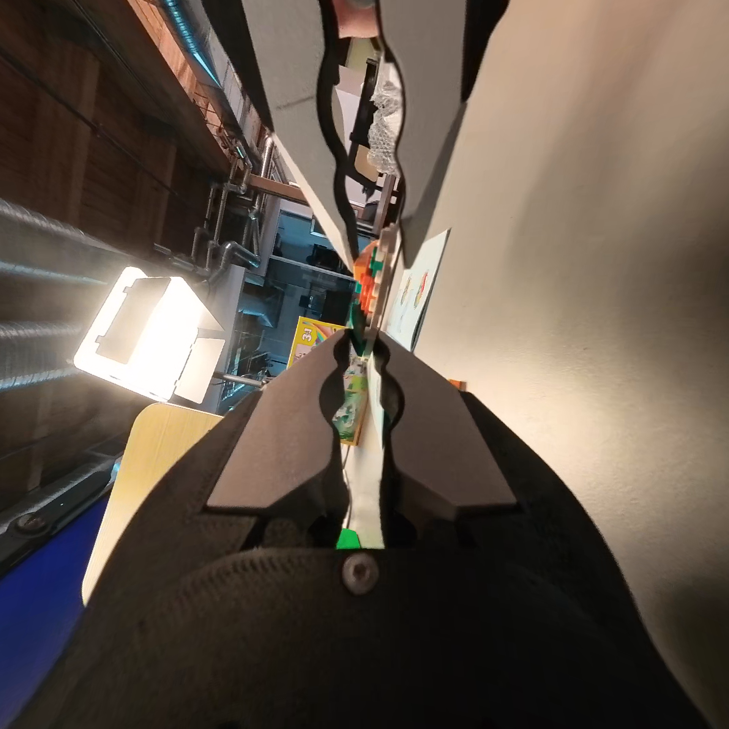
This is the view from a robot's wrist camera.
- point (387, 462) depth value (centimeters): 8
- point (706, 170) depth value (centimeters): 8
- farther item, point (17, 484) vs point (293, 78): point (17, 484)
- measured distance point (17, 484) to point (488, 198) (centimeters): 407
- nearer item, point (431, 649) vs point (151, 110): point (431, 649)
